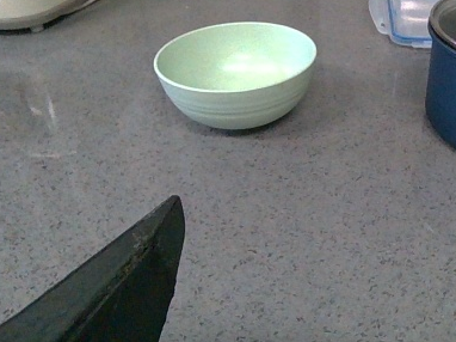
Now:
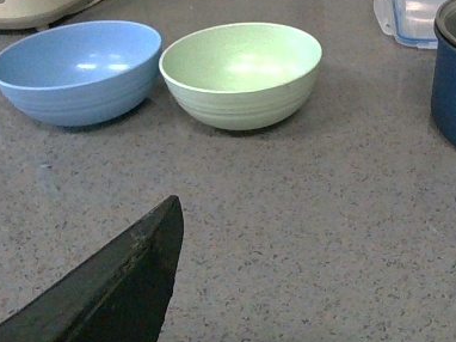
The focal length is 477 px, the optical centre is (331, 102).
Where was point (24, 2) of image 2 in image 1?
[18, 3]
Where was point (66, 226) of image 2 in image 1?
[61, 226]
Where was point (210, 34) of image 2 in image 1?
[205, 33]
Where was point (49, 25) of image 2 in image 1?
[44, 26]
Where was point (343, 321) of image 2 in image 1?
[337, 318]
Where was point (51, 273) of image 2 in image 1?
[46, 272]
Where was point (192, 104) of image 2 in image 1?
[187, 104]
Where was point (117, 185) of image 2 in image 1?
[112, 185]
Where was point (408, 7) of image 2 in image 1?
[403, 6]
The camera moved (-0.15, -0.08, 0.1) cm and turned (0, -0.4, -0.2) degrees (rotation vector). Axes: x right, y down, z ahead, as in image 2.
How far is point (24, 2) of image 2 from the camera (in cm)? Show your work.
Match in image 1: (18, 3)
Lens distortion: small
Corrected for the turn = (18, 3) rotated by (0, 0.4, 0.2) degrees = (23, 2)
Parallax in x = 23 - 24 = -1 px, too small to triangulate
Depth by eye ~ 54.0 cm
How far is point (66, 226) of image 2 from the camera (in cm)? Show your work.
Match in image 1: (61, 226)
Lens distortion: small
Corrected for the turn = (61, 226) rotated by (0, 0.4, 0.2) degrees = (65, 225)
Parallax in x = 65 - 66 = -1 px, too small to triangulate
Depth by eye ~ 29.9 cm
